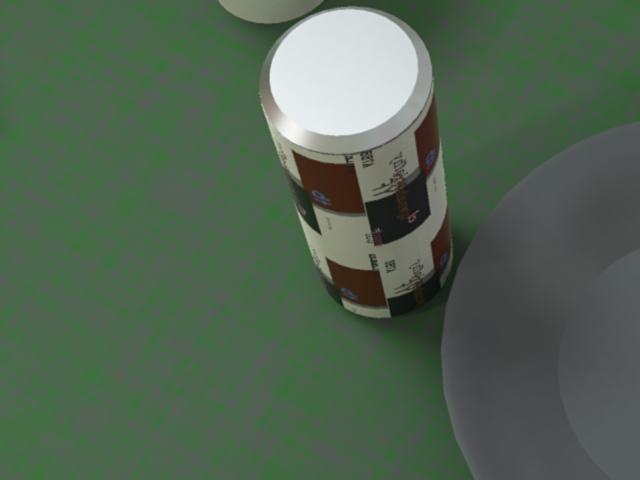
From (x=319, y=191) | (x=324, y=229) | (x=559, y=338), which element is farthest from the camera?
(x=559, y=338)

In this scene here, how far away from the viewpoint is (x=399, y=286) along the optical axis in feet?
1.576

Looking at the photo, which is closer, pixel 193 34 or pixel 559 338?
pixel 559 338

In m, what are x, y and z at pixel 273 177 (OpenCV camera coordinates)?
(-0.019, -0.026, 0.543)

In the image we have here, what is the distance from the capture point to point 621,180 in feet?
1.651

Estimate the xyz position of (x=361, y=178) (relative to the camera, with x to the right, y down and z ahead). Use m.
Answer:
(0.013, -0.019, 0.406)

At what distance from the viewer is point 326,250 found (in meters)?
0.463

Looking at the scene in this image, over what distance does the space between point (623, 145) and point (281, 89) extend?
0.163 meters

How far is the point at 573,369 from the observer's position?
0.485 m

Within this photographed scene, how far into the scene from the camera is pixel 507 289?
490mm

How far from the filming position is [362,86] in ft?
1.303

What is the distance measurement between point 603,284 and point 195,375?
15.8cm

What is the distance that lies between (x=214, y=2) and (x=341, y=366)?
18.2cm

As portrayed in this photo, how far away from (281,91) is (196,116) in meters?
0.166

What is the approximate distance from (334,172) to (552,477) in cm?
14.1

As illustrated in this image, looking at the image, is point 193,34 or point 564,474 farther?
point 193,34

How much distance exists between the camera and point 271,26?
1.891 feet

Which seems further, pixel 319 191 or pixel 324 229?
pixel 324 229

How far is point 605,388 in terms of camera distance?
480mm

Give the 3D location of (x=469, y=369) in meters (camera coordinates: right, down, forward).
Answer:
(0.053, 0.046, 0.473)

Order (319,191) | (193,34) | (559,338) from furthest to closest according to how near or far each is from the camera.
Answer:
(193,34) > (559,338) > (319,191)

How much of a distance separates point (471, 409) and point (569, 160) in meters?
0.104

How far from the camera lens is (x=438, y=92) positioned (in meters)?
0.550
